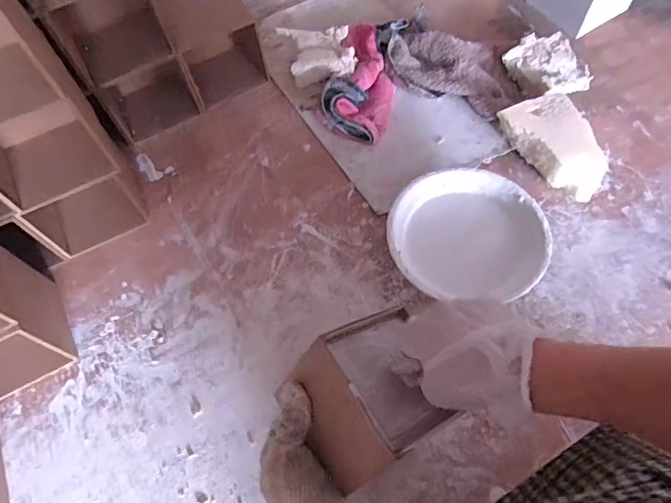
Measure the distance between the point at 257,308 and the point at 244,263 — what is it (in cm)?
6.4

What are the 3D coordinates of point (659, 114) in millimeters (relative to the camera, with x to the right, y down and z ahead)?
(453, -191, 657)

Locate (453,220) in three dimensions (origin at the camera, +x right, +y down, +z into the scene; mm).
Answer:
(150, -39, 596)

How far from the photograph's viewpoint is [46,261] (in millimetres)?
601

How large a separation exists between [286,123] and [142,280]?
293 millimetres

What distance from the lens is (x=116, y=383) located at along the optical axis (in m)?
0.53

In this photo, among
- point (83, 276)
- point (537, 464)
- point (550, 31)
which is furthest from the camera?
point (550, 31)

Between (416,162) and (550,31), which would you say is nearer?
(416,162)

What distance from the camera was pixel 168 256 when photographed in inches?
23.41

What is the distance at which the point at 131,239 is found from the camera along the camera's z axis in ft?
2.02

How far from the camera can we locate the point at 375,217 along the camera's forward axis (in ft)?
1.98

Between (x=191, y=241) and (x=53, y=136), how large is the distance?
0.20m

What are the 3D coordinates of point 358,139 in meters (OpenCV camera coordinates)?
(0.031, -0.153, 0.642)

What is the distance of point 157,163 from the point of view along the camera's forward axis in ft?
2.16

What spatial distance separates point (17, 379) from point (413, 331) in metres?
0.47

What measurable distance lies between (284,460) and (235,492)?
126 mm

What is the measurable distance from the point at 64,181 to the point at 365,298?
1.276 feet

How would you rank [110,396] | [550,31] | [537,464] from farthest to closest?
[550,31]
[110,396]
[537,464]

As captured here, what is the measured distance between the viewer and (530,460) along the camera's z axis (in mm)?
467

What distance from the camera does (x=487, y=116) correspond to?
653 mm

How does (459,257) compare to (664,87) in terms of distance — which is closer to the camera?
(459,257)

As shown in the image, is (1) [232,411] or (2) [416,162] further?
(2) [416,162]

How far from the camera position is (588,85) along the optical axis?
2.228 ft
